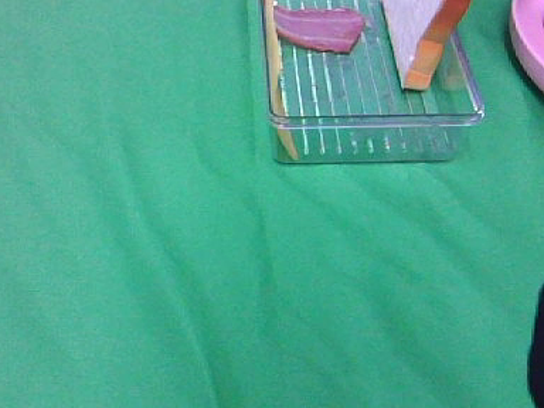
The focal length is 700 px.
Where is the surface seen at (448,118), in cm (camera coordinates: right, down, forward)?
(10.7, -5.2, 42.7)

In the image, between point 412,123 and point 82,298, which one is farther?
point 412,123

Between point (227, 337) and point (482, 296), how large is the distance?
147mm

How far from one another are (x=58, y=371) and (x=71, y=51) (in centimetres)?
24.7

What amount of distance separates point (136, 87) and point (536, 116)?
0.28 meters

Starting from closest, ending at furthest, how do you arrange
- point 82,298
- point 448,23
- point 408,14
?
point 82,298, point 448,23, point 408,14

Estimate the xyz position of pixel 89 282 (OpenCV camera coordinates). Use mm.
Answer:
(-103, 44, 399)

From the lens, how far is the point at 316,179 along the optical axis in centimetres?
45.2

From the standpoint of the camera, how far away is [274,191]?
443 millimetres

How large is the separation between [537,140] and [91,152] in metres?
0.30

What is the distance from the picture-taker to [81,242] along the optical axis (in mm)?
413

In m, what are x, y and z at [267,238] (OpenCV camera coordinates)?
(-0.003, 0.021, 0.423)

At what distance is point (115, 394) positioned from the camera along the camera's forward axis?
0.36 meters

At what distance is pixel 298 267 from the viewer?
0.41 metres

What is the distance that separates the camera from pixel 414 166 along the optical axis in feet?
1.52

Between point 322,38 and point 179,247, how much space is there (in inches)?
8.25

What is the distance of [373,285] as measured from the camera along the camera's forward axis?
1.339 ft

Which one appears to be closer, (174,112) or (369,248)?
(369,248)

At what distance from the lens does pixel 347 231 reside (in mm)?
429

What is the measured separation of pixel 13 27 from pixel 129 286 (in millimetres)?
247

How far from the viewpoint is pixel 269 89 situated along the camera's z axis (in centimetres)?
44.9

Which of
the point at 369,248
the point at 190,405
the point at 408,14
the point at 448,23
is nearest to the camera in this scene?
the point at 190,405

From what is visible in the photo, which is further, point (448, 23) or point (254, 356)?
point (448, 23)
